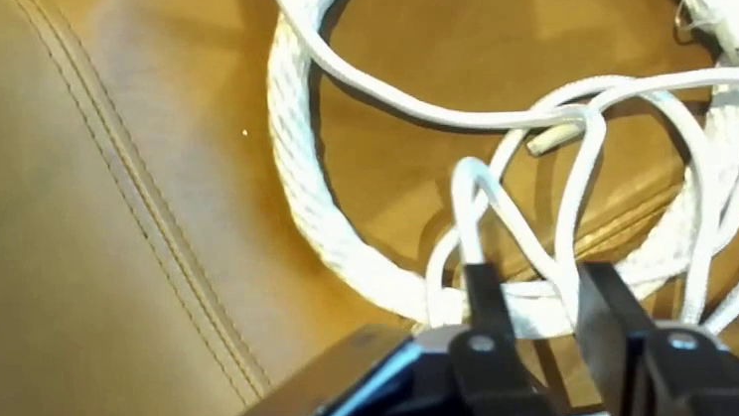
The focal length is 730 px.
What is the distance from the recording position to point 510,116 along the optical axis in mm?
292

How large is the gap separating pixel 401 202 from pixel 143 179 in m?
0.101

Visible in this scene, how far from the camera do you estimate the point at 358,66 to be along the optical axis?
11.93 inches

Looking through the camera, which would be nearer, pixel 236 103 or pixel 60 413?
pixel 60 413

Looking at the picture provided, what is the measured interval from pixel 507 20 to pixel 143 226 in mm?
164

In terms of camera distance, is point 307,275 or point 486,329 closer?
point 486,329

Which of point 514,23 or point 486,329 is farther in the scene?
point 514,23

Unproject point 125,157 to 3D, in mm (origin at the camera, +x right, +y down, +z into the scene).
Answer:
(-91, -19, 283)

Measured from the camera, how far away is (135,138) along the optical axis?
0.287 metres

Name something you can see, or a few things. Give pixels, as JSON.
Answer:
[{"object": "thick rope ring", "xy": [292, 127]}, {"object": "thin cord", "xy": [470, 118]}]

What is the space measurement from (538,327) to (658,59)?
11.8cm

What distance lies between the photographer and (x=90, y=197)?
0.874 ft

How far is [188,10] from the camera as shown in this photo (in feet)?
0.994

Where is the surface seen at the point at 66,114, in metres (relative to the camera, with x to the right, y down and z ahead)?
(-0.108, -0.033, 0.272)

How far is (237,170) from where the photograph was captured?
0.989 feet

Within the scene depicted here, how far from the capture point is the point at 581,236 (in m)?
0.296

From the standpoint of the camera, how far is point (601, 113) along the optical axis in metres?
0.291

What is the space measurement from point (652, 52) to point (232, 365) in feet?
0.684
